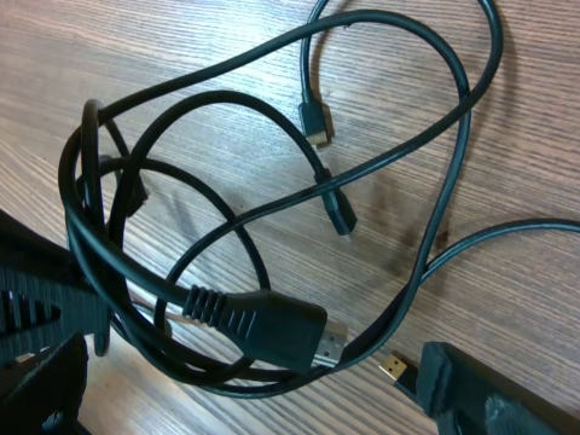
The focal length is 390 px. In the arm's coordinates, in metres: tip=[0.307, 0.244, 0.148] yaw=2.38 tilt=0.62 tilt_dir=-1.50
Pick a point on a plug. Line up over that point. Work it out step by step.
Plug: at (274, 324)
Spot straight below the gripper: (300, 329)
Offset right in the image ≈ -0.007 m
Offset up in the image ≈ 0.002 m
Image right, in the arm's axes = (cos(yaw), sin(yaw)) = (cos(2.38), sin(2.38)) = (-0.724, 0.690)
Image up, in the arm's axes = (-sin(yaw), cos(yaw)) = (-0.690, -0.724)
Move = offset right · image right + offset up · image up = -0.007 · (-0.724, 0.690) + 0.002 · (-0.690, -0.724) = (0.004, -0.006) m
Target = tip + move = (0.307, 0.244) + (0.004, -0.006) = (0.311, 0.238) m
Length of the move = √(0.004² + (-0.006)²) = 0.007 m
Lined up already (within 0.02 m)? 0.007 < 0.02, so yes
